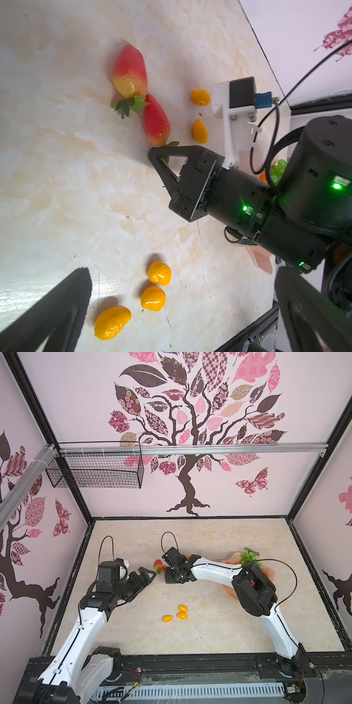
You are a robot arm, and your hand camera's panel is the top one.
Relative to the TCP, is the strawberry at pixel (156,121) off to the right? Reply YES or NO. NO
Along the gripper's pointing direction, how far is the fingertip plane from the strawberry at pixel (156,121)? Around 17.3 cm forward.
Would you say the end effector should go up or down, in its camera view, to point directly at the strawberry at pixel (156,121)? Up, as the camera sees it.
